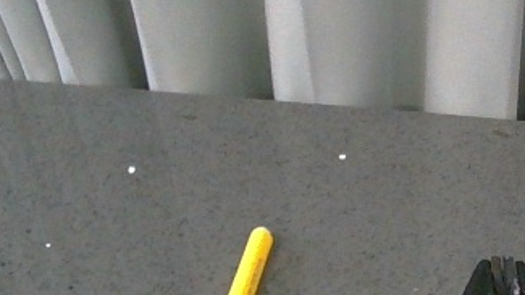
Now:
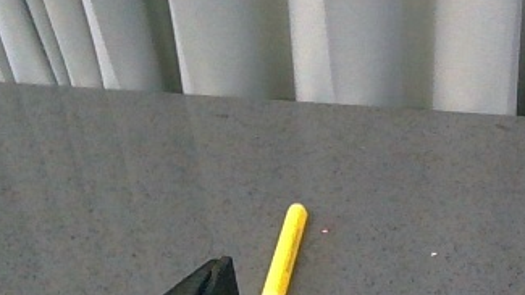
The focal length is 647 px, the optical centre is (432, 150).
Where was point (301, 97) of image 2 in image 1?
[278, 95]
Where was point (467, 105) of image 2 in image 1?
[462, 107]
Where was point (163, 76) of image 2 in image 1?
[129, 69]
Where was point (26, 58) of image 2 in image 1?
out of view
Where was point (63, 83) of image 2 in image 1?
[17, 76]
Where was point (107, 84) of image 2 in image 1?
[65, 78]
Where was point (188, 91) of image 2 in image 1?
[153, 87]
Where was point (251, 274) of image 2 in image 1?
out of view
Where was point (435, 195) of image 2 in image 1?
[420, 216]
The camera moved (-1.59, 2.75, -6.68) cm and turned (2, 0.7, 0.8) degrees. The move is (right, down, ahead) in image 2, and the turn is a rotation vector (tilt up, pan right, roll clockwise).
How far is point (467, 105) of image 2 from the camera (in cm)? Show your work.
Same point in image 1: (462, 107)
Lens distortion: small
Corrected for the turn = (462, 107) rotated by (-2, -0.7, -0.8) degrees = (454, 129)
Disparity in y = 129 - 105 = 24 px
Pixels from centre = 129 - 150 = -21 px
Depth = (focal length * move down - pixels from centre * move ahead) / disparity = (647 * 2.75 - (-21) * (-6.68)) / 24 = (1779.25 - 140.28) / 24 = 1638.97 / 24 = 68.3 cm
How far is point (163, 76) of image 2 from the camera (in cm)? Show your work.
Same point in image 1: (129, 69)
Lens distortion: small
Corrected for the turn = (129, 69) rotated by (-2, -0.7, -0.8) degrees = (119, 96)
Disparity in x = 119 - 163 = -44 px
Pixels from centre = 119 - 432 = -313 px
Depth = (focal length * move right - pixels from centre * move ahead) / disparity = (647 * (-1.59) - (-313) * (-6.68)) / (-44) = (-1028.73 - 2090.84) / (-44) = -3119.57 / (-44) = 70.9 cm
